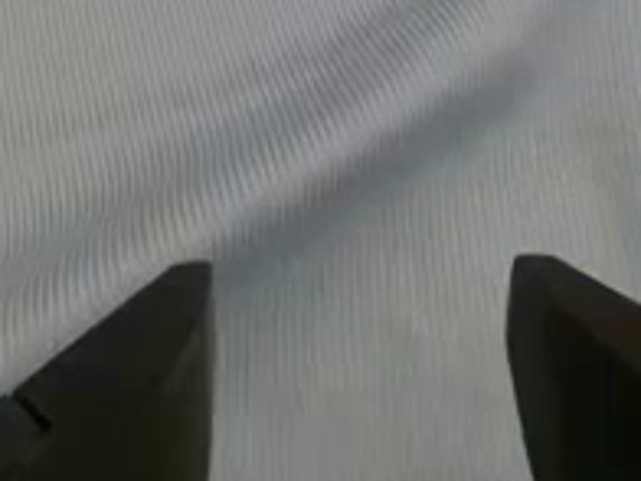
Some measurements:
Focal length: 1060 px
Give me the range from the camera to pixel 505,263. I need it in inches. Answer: 6.3 in.
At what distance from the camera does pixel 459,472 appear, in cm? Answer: The camera is 14.7 cm from pixel 459,472.
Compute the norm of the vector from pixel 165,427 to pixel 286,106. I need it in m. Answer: Around 0.098 m.
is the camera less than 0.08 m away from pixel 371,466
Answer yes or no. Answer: no
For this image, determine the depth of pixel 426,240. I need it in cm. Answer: Roughly 16.1 cm from the viewpoint.
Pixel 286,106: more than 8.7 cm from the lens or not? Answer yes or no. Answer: yes
